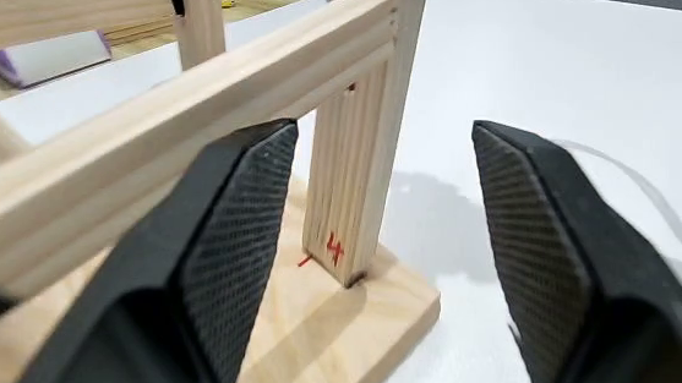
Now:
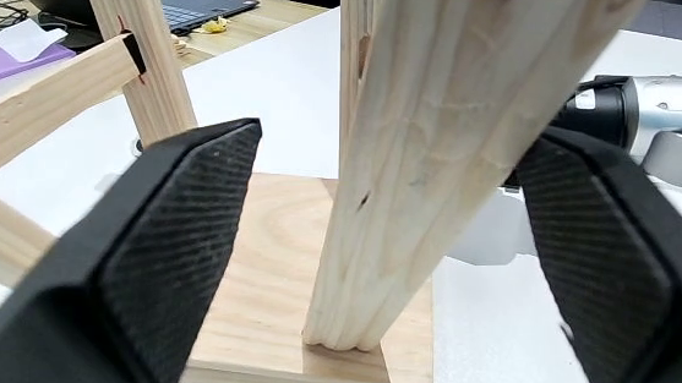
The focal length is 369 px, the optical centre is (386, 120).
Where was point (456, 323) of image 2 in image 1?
[454, 230]
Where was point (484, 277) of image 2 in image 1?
hidden
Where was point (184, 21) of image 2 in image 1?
out of view
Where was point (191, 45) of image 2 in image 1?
hidden
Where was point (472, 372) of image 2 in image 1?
[468, 266]
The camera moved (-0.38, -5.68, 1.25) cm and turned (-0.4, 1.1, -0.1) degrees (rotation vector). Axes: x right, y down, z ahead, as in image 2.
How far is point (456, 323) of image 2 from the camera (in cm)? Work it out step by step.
Match in image 1: (454, 230)
Lens distortion: small
Without the rotation = (454, 230) rotated by (0.4, -1.1, 0.1) degrees = (446, 227)
Shift in y = 227 − 323 = -96 px
Pixels from centre = 227 − 120 = 107 px
Depth = (focal length × move down − pixels from centre × move ahead) ÷ shift = (369 × (-5.68) − 107 × 1.25) ÷ (-96) = (-2095.92 − 133.75) ÷ (-96) = -2229.67 ÷ (-96) = 23.2 cm
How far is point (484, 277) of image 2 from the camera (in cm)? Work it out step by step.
Match in image 1: hidden, so can't triangulate
Estimated depth ≈ 26.2 cm
